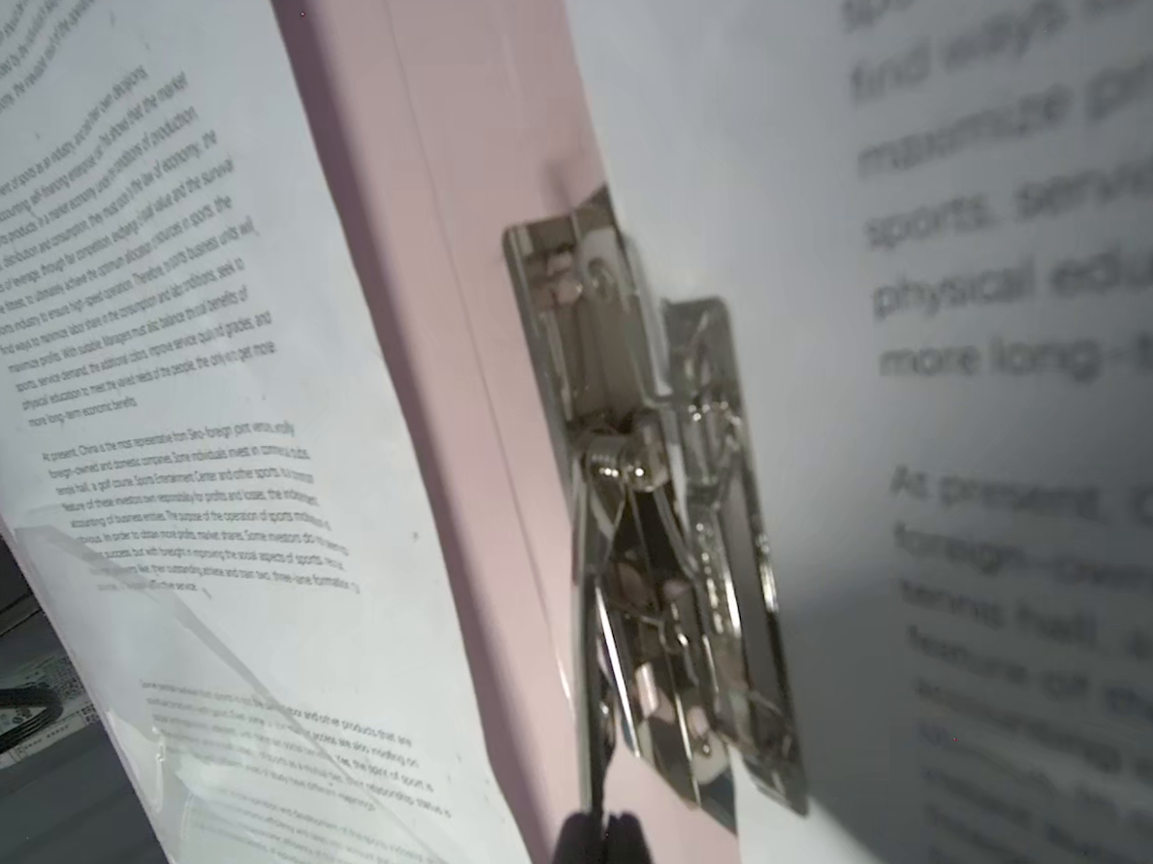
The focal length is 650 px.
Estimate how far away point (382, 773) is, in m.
0.171
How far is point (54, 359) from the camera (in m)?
0.179
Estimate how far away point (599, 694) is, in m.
0.099
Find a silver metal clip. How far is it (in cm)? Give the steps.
Position in the image: (682, 680)
Endpoints: (603, 191), (697, 804)
Size in pixels = sqrt((697 - 603)**2 + (804 - 191)**2) = 620 px
True size ~ 8.4 cm
Distance = focal length * true size / size in pixels = 650 * 8.4 / 620 = 8.8 cm
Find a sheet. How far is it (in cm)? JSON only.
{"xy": [1108, 195], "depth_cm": 4.6}
